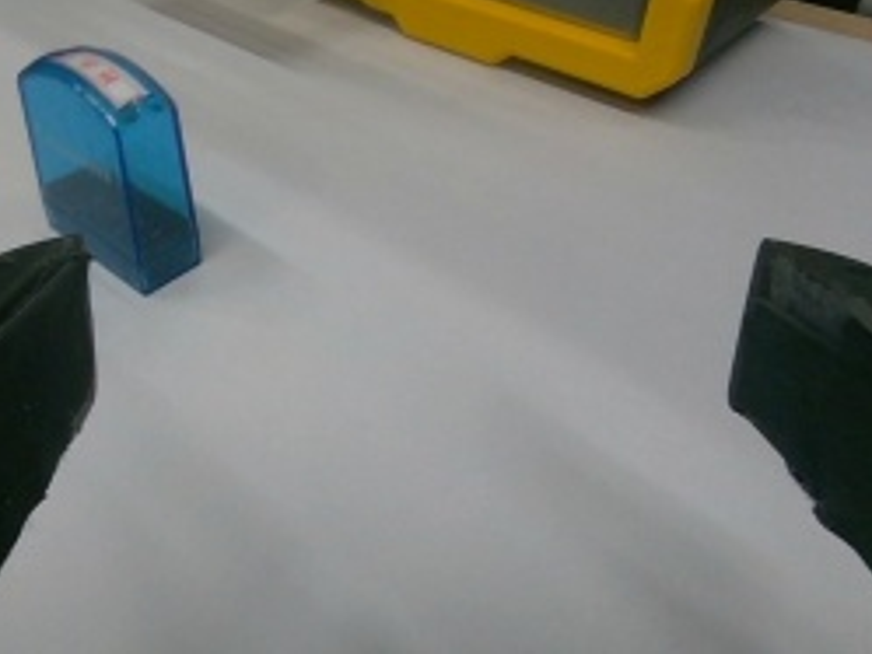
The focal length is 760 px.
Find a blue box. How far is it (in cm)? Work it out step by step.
Pixel: (110, 169)
Edges: (87, 48), (137, 288)
Size in the image = sqrt((137 - 87)^2 + (288 - 48)^2) = 245 px
True size ≈ 6.6 cm
Depth = focal length * true size / size in the image = 760 * 6.6 / 245 = 20.5 cm
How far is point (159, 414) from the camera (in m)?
0.180
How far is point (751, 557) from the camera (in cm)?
15.1
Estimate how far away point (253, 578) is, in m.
0.148
